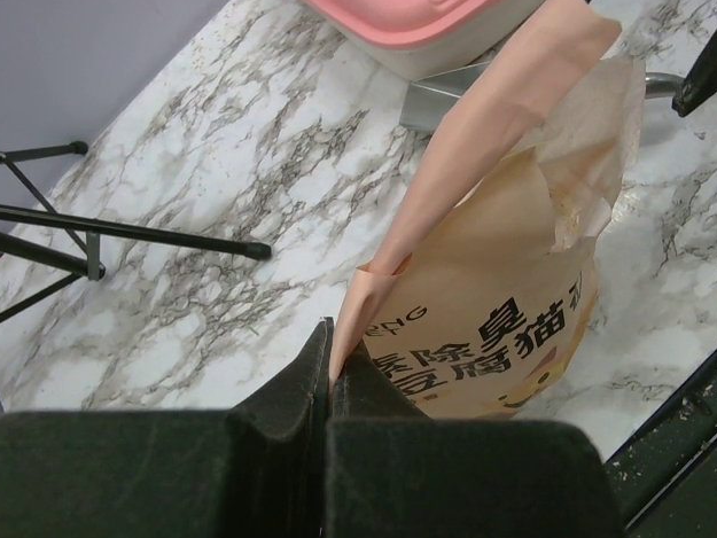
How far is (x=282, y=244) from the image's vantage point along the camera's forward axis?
46.9cm

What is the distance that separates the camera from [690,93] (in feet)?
0.563

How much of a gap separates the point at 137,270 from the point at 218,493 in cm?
55.6

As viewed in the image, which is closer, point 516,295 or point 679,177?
point 516,295

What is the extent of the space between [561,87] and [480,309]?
8.4 cm

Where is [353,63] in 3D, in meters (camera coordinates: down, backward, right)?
(-0.236, -0.517, -0.005)

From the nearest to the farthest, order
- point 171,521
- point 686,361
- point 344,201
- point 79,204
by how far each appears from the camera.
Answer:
point 171,521 → point 686,361 → point 344,201 → point 79,204

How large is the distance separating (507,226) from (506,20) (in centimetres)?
37.3

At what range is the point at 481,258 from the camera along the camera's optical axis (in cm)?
14.2

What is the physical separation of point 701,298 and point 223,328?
41.5 centimetres

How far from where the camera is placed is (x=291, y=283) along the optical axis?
0.449 meters

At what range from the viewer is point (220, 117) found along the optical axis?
1.858ft

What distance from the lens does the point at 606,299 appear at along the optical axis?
346 mm

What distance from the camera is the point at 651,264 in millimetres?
343

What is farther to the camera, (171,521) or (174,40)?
(174,40)

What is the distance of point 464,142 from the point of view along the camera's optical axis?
91 mm

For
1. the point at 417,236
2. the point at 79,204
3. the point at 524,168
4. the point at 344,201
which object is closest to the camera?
the point at 417,236

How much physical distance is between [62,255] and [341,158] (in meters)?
0.321

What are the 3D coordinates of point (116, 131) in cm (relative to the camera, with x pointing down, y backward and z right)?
(-19.5, -63.5, -34.3)

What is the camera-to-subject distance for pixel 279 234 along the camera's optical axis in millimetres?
475

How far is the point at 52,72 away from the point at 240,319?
0.425 meters

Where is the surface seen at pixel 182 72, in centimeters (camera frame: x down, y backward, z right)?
(-27.3, -62.4, -24.4)

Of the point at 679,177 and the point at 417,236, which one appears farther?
the point at 679,177
